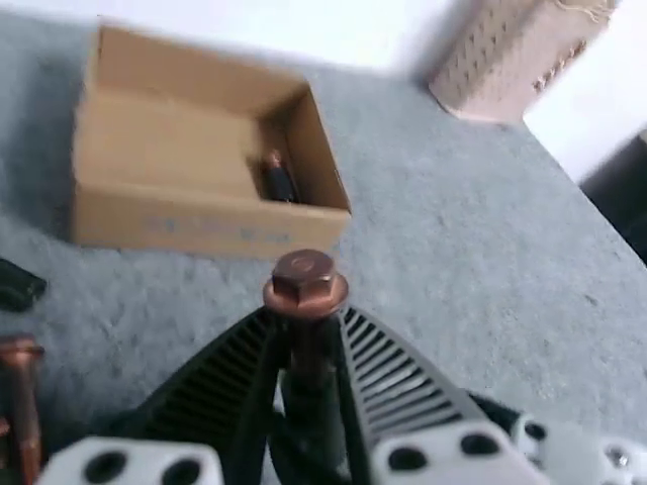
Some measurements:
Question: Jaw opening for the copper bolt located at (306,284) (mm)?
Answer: Around 20mm across.

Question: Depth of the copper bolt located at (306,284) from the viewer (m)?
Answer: About 0.114m from the camera.

